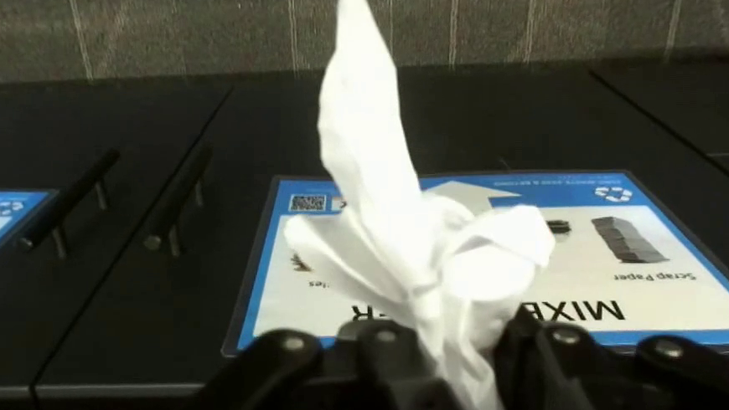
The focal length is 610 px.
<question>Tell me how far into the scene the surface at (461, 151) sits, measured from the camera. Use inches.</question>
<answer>22.3</answer>
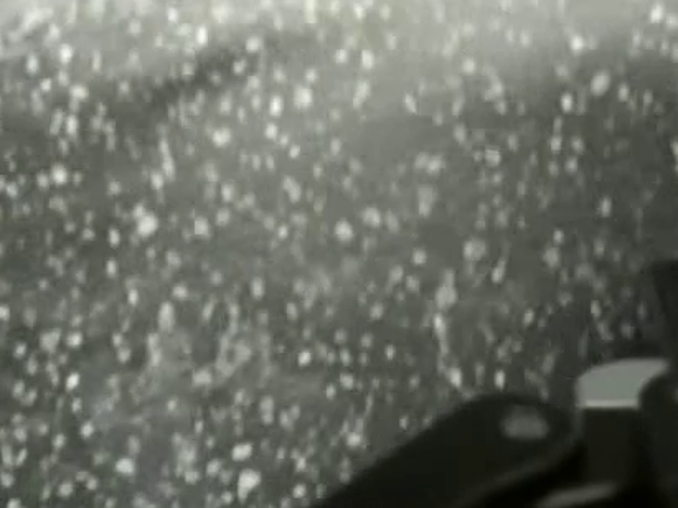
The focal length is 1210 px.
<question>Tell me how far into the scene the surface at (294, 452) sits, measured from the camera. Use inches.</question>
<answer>7.6</answer>
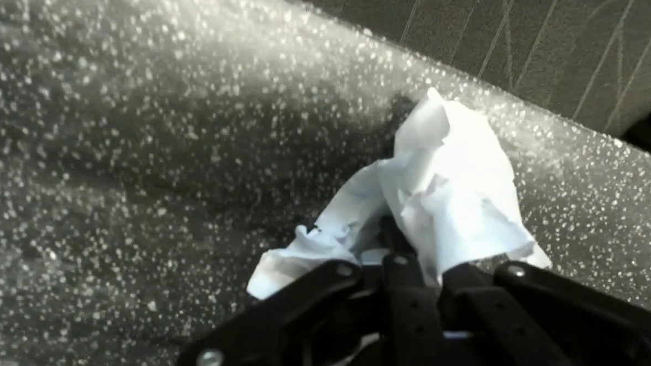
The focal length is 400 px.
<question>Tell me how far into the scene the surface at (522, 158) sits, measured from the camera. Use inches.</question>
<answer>7.0</answer>
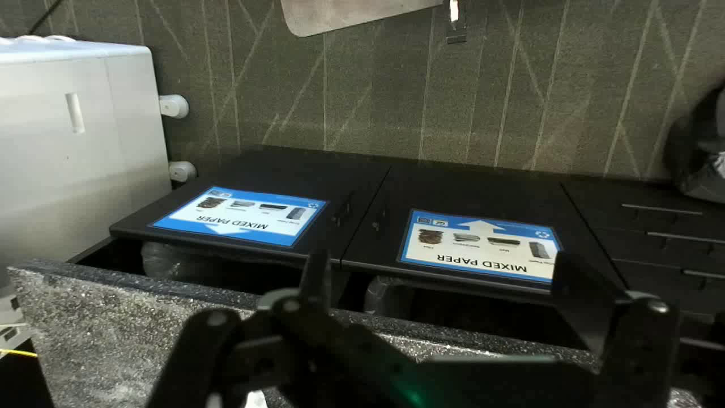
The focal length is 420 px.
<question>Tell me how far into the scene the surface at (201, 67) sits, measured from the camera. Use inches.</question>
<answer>52.9</answer>
